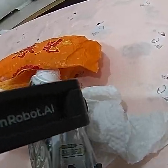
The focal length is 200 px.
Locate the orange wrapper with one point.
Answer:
(51, 57)

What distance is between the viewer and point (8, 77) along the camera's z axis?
0.228m

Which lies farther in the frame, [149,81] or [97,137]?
[149,81]

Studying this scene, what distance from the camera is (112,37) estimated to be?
273 millimetres

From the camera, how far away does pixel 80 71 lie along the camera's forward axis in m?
0.212

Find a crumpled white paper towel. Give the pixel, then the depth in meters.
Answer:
[131,125], 0.144 meters

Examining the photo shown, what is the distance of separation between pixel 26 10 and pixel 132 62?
573mm

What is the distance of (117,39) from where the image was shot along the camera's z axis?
265mm

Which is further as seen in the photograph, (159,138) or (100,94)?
(100,94)

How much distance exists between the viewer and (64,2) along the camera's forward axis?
0.615 metres

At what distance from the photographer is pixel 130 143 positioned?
13.8cm

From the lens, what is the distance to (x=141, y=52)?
8.95 inches

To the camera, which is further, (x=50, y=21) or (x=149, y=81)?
(x=50, y=21)

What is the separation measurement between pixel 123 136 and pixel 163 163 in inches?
1.54

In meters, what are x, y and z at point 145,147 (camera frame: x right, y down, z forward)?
(0.046, 0.046, 0.137)

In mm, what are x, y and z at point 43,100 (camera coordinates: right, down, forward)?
(-15, 6, 74)

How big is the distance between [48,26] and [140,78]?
266 mm

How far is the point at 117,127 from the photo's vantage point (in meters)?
0.136

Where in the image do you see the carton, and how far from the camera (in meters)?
[64,154], 0.121 meters

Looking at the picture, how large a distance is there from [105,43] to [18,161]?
18.5cm
